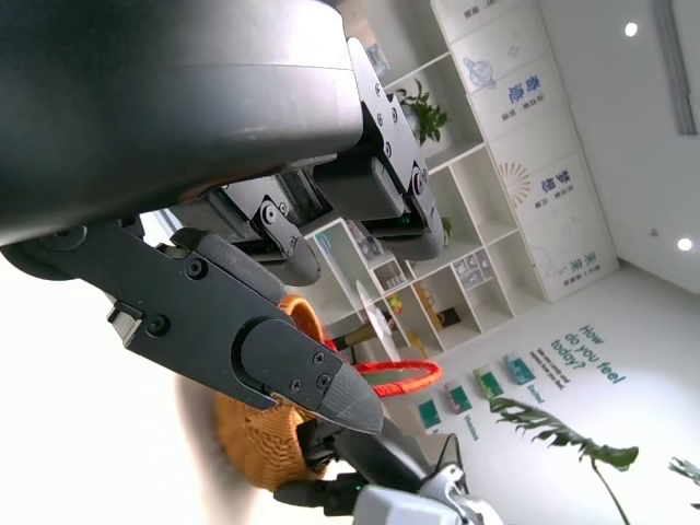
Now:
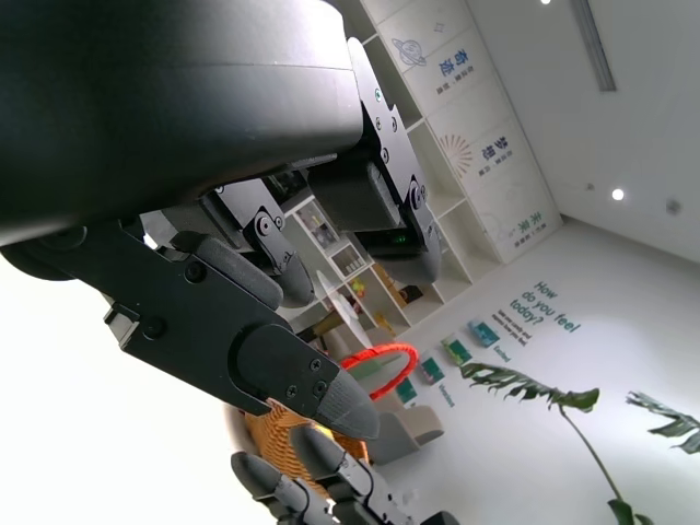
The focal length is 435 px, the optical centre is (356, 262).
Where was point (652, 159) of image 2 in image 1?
out of view
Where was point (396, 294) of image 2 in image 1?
[433, 316]
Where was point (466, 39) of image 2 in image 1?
[540, 66]
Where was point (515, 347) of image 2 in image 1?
[551, 389]
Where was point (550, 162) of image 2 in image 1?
[613, 202]
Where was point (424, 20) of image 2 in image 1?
[499, 44]
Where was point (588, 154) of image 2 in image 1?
[657, 199]
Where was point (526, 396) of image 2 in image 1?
[556, 442]
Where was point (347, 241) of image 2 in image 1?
[389, 255]
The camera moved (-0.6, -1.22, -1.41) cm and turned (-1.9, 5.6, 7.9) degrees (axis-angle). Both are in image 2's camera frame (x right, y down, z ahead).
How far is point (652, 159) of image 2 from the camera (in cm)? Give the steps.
Same point in image 1: out of view, so can't triangulate
Depth: about 256.3 cm
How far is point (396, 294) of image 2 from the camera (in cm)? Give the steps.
Same point in image 1: (433, 316)
Lens distortion: small
Without the rotation = (433, 316) rotated by (1.9, -5.6, -7.9) degrees = (395, 293)
Parallax in x = 395 - 396 = -1 px, too small to triangulate
Depth: about 412.4 cm
